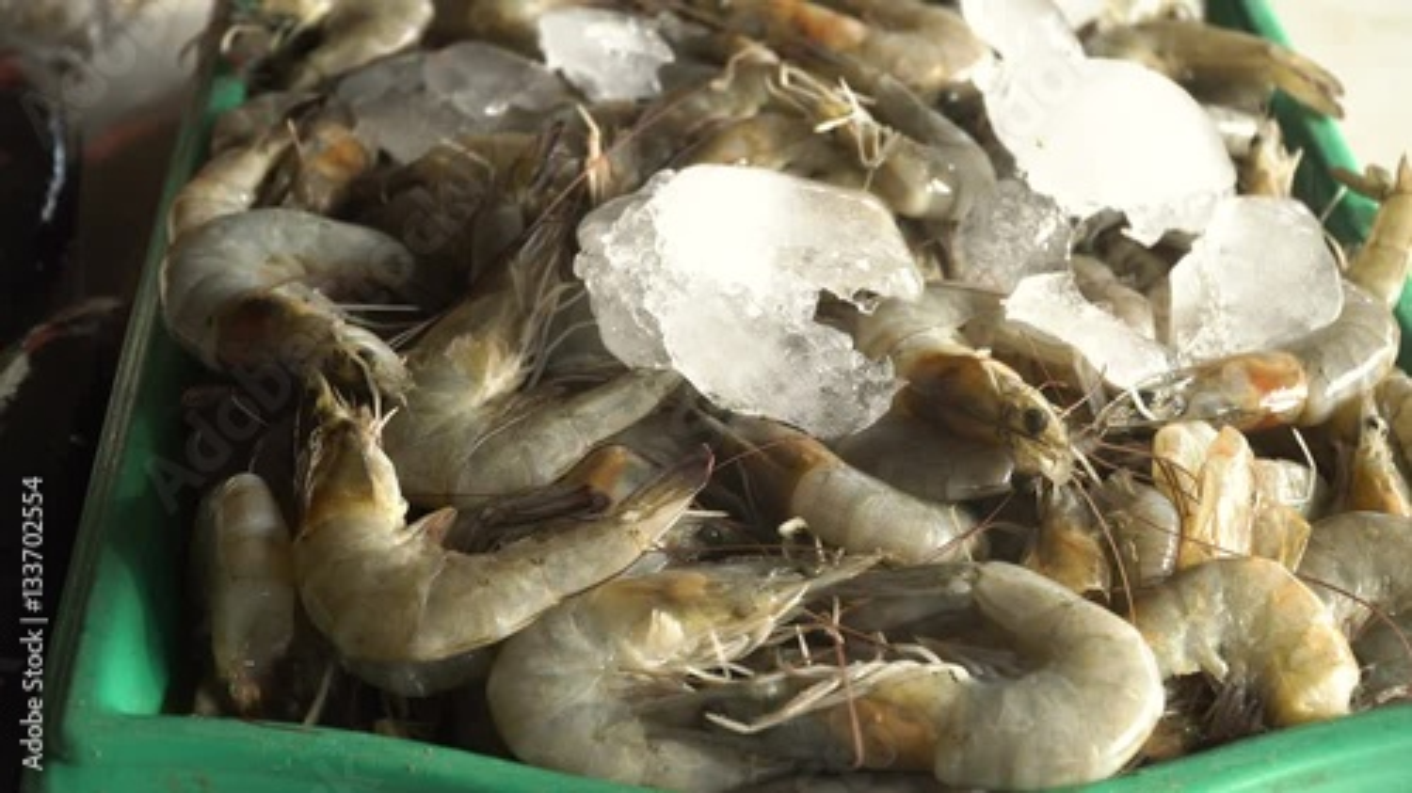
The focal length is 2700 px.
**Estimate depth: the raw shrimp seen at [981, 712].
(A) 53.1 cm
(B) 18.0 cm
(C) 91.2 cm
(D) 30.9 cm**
(A) 53.1 cm

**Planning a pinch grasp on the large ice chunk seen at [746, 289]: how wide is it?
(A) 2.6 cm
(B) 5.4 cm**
(B) 5.4 cm

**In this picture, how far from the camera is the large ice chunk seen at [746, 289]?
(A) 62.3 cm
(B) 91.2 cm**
(A) 62.3 cm

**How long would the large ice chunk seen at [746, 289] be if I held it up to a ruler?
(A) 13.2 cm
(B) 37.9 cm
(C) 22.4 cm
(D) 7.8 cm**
(D) 7.8 cm

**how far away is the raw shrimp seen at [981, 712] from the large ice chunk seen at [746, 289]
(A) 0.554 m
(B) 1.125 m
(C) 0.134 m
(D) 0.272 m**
(C) 0.134 m

